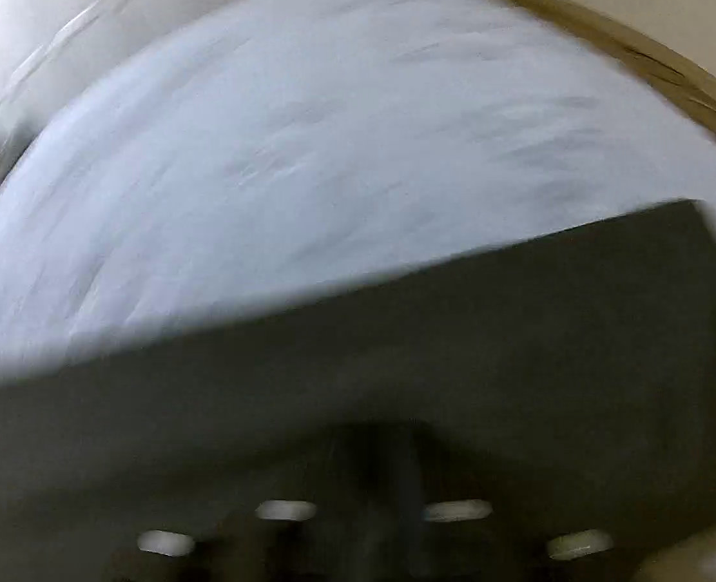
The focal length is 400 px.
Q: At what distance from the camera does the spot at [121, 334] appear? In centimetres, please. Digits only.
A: 19.2
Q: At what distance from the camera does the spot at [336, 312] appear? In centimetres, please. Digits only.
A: 15.5
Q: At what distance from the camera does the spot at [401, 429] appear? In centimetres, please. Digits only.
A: 12.2
